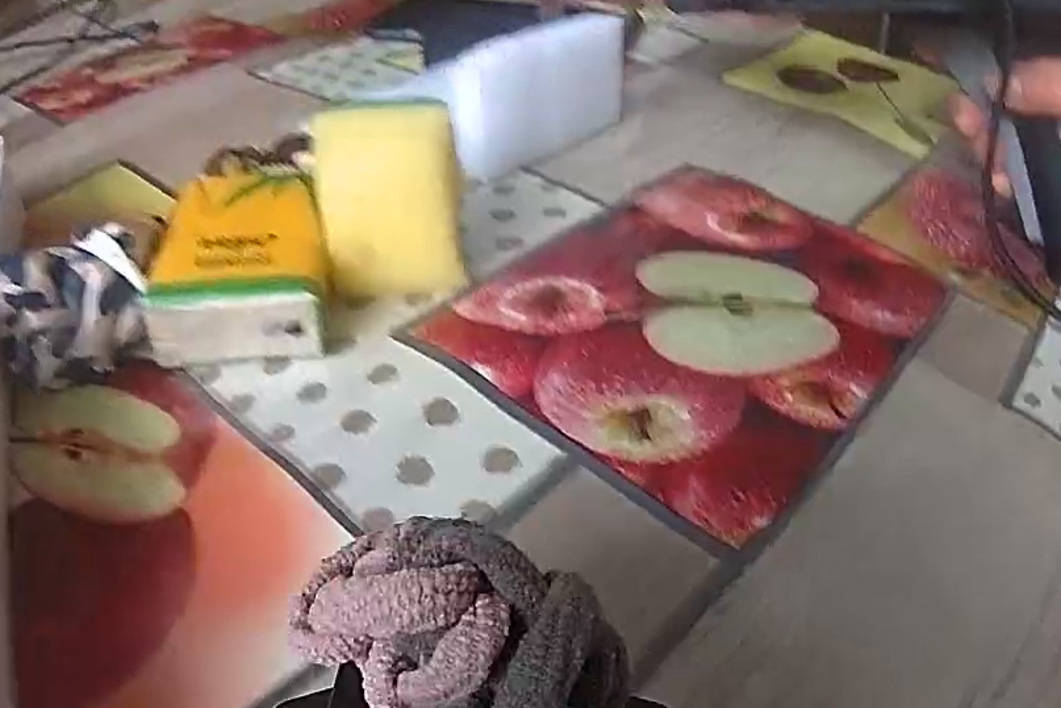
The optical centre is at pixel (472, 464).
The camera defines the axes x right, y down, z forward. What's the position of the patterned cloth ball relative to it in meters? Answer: (-0.116, -0.037, 0.211)
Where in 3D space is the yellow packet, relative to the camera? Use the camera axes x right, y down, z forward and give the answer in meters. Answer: (-0.066, -0.060, 0.229)
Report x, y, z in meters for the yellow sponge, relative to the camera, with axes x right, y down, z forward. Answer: (-0.023, -0.073, 0.229)
